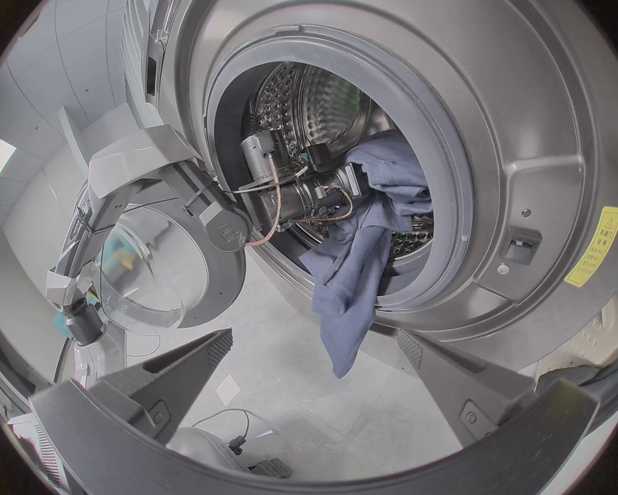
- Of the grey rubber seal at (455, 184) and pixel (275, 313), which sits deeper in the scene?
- Pixel (275, 313).
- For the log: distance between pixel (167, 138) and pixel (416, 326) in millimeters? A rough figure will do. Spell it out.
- Three hundred seventy-three millimetres.
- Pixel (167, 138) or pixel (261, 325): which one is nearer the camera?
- Pixel (167, 138).
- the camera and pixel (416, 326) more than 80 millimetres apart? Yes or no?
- Yes.
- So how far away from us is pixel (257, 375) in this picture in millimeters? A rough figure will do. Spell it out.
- Five hundred seven millimetres.
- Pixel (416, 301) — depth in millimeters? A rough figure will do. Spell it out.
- One hundred fifty-one millimetres.
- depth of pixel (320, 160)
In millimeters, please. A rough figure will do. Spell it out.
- Two hundred eight millimetres.
